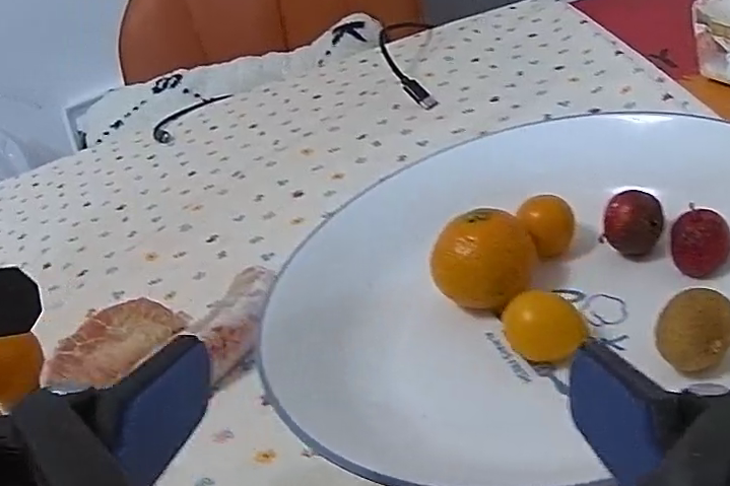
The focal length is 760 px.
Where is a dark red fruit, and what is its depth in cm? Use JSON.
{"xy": [632, 220], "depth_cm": 27.6}
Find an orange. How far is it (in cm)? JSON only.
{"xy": [485, 253], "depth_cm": 27.1}
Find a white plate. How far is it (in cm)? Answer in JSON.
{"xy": [401, 386], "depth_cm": 25.9}
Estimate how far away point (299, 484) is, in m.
0.24
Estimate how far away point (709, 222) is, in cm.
25.5
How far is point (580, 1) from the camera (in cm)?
63.5
